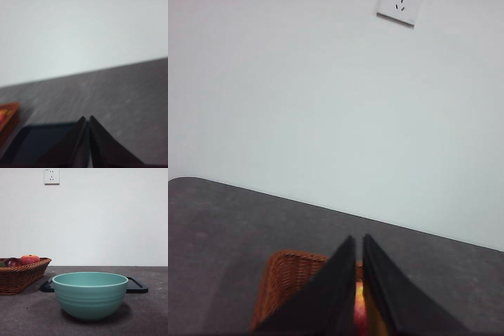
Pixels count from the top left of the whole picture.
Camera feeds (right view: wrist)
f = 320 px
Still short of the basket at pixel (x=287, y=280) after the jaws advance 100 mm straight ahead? Yes.
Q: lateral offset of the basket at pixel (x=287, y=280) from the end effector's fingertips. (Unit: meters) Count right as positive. -0.110
